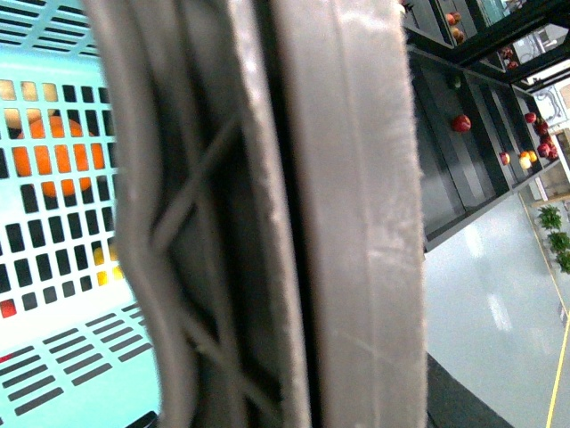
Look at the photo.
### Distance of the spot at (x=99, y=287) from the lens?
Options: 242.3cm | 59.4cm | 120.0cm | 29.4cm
29.4cm

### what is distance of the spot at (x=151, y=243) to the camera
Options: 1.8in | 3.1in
3.1in

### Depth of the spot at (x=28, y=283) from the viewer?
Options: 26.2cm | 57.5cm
26.2cm

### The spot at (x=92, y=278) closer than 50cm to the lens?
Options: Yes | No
Yes

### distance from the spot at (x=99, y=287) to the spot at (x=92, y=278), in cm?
1.0cm

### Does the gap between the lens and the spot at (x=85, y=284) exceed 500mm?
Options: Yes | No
No

